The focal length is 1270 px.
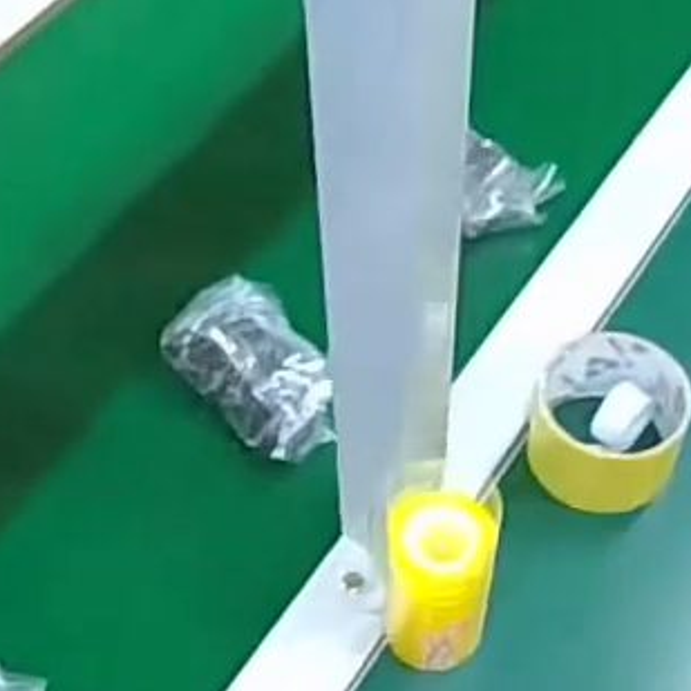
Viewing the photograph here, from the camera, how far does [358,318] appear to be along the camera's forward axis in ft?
1.634

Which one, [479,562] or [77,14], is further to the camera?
[77,14]

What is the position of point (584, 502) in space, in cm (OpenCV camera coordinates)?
(12.8, 8.3, 66.9)

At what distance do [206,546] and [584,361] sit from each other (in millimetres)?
265

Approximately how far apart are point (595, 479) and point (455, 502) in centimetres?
11.7

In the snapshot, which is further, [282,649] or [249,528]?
[249,528]

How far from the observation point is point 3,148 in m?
0.911

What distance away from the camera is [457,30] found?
1.375 ft

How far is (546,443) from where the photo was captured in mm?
672

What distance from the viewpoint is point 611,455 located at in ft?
2.164

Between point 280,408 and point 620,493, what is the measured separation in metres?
0.189

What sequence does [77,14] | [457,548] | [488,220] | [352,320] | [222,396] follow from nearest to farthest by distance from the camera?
[352,320]
[457,548]
[222,396]
[488,220]
[77,14]

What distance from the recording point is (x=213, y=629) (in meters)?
0.783

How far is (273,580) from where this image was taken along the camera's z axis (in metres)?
0.791

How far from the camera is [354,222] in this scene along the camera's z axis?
18.49 inches

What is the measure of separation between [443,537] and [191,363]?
0.714ft

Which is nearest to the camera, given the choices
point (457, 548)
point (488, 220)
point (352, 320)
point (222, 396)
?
point (352, 320)

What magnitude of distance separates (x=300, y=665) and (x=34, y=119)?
46.6 centimetres

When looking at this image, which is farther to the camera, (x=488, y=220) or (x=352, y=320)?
(x=488, y=220)

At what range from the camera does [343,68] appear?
42.0cm

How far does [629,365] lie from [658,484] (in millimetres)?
70

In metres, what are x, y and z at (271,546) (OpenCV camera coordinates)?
(-0.046, 0.126, 0.793)

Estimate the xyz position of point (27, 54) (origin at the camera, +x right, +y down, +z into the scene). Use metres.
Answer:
(-0.211, -0.193, 0.907)
